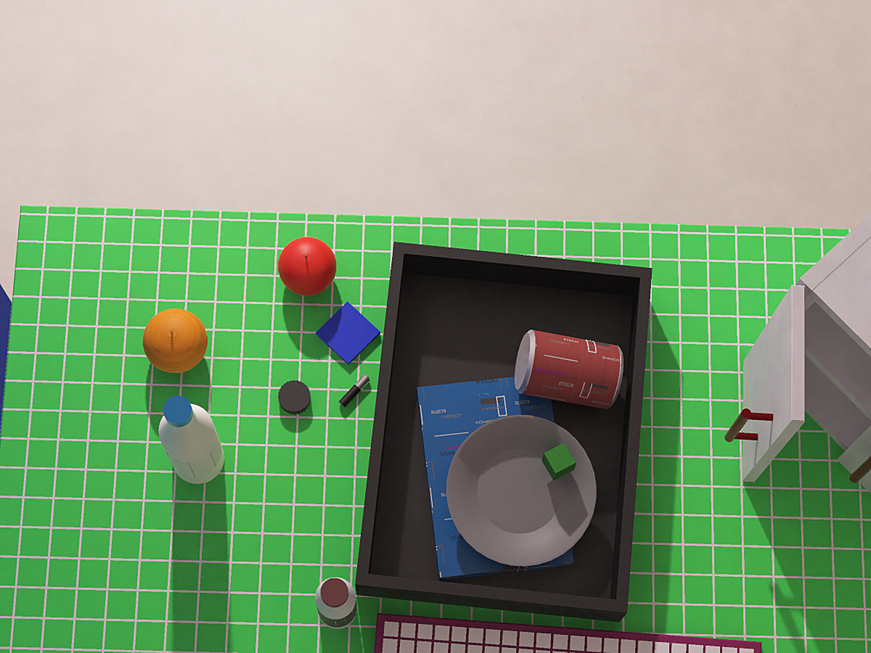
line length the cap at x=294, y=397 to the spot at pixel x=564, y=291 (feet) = 1
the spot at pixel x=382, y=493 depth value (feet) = 7
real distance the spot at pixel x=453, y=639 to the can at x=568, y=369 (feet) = 1
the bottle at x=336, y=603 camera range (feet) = 7
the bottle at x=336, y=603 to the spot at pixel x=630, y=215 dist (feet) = 4
